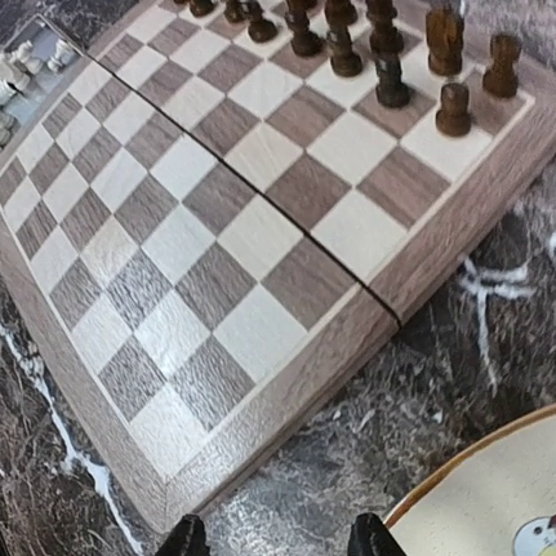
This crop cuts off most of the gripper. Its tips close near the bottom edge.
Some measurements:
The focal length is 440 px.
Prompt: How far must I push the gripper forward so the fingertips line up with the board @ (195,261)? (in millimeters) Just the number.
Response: 127

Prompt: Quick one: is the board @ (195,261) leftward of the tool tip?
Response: Yep.

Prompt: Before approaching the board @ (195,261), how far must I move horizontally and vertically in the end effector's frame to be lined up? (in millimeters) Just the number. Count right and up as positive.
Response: [-38, 21]

